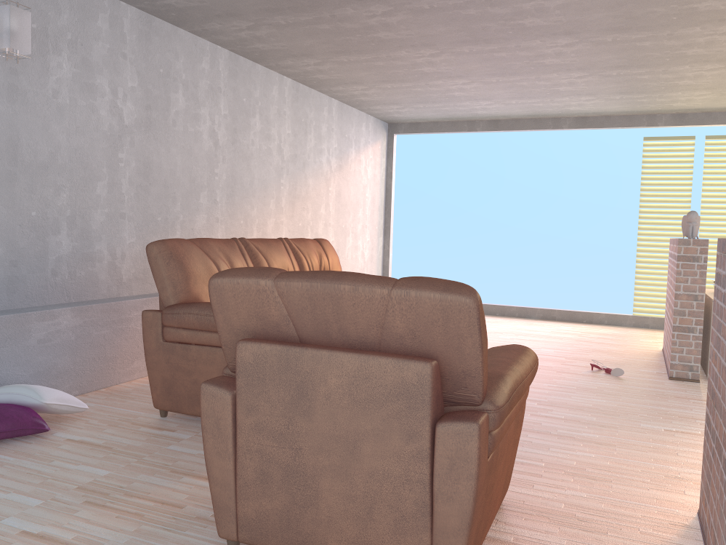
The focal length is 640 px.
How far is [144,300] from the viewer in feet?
14.1

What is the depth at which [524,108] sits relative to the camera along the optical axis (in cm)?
733

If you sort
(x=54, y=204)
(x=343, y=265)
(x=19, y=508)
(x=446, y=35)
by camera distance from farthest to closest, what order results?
(x=343, y=265)
(x=446, y=35)
(x=54, y=204)
(x=19, y=508)

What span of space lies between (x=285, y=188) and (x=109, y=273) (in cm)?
238

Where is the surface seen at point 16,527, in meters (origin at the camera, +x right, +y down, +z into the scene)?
(-1.17, 0.86, 2.18)

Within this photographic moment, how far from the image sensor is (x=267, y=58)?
18.1 ft

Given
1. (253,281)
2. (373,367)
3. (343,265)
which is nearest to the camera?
(373,367)

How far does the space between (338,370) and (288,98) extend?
16.0 feet

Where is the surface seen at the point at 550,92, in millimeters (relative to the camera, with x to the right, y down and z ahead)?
(1870, -1797, 6422)

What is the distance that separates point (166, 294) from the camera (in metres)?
3.33

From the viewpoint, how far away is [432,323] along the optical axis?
5.66 ft

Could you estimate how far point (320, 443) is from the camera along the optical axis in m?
1.85

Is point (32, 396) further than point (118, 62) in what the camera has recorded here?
No

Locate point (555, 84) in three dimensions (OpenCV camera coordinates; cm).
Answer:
(183, -178, 610)

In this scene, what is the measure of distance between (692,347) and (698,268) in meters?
0.58

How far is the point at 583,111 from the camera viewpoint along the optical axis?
737cm

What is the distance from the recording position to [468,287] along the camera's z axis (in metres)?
1.70

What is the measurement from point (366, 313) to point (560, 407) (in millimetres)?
2550

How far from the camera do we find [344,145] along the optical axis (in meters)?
7.43

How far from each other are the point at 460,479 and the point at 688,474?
67.8 inches

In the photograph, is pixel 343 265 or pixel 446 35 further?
pixel 343 265

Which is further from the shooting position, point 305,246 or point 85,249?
point 305,246

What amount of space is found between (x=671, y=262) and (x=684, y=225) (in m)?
0.57
